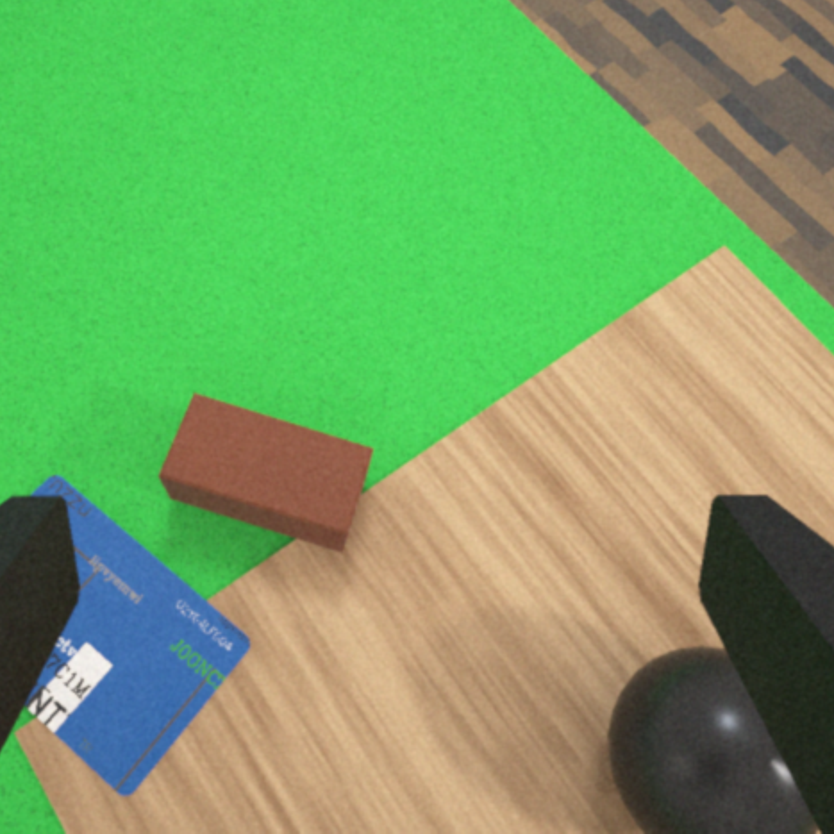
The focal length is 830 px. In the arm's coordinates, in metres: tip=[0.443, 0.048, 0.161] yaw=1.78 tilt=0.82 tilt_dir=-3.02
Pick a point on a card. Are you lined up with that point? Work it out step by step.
Card: pixel (129, 652)
Spot straight below the gripper: (339, 653)
Offset right in the picture ~ -0.064 m
Offset up in the picture ~ -0.001 m
Picture right, in the arm's axes = (cos(yaw), sin(yaw)) = (cos(1.78), sin(1.78)) = (-0.208, 0.978)
Picture up, in the arm's axes = (-sin(yaw), cos(yaw)) = (-0.978, -0.208)
Move = offset right * picture right + offset up * picture up = -0.064 * (-0.208, 0.978) + (-0.001) * (-0.978, -0.208) = (0.014, -0.062) m
New position = tip + move = (0.443, 0.048) + (0.014, -0.062) = (0.457, -0.014) m
Distance to move = sqrt(0.014**2 + (-0.062)**2) = 0.064 m
Lined up (within 0.02 m)? 0.064 >= 0.02, so no
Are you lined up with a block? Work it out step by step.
Block: pixel (266, 472)
Spot straight below the gripper: (339, 653)
Offset right in the picture ~ -0.024 m
Offset up in the picture ~ 0.049 m
Picture right, in the arm's axes = (cos(yaw), sin(yaw)) = (cos(1.78), sin(1.78)) = (-0.208, 0.978)
Picture up, in the arm's axes = (-sin(yaw), cos(yaw)) = (-0.978, -0.208)
Move = offset right * picture right + offset up * picture up = -0.024 * (-0.208, 0.978) + 0.049 * (-0.978, -0.208) = (-0.043, -0.034) m
New position = tip + move = (0.443, 0.048) + (-0.043, -0.034) = (0.400, 0.014) m
Distance to move = sqrt((-0.043)**2 + (-0.034)**2) = 0.055 m
Lined up (within 0.02 m)? 0.055 >= 0.02, so no
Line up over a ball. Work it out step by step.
Ball: pixel (699, 752)
Spot straight below the gripper: (339, 653)
Offset right in the picture ~ 0.087 m
Offset up in the picture ~ -0.027 m
Picture right, in the arm's axes = (cos(yaw), sin(yaw)) = (cos(1.78), sin(1.78)) = (-0.208, 0.978)
Picture up, in the arm's axes = (-sin(yaw), cos(yaw)) = (-0.978, -0.208)
Move = offset right * picture right + offset up * picture up = 0.087 * (-0.208, 0.978) + (-0.027) * (-0.978, -0.208) = (0.008, 0.091) m
New position = tip + move = (0.443, 0.048) + (0.008, 0.091) = (0.451, 0.139) m
Distance to move = sqrt(0.008**2 + 0.091**2) = 0.091 m
Lined up already (within 0.02 m)? 0.091 >= 0.02, so no
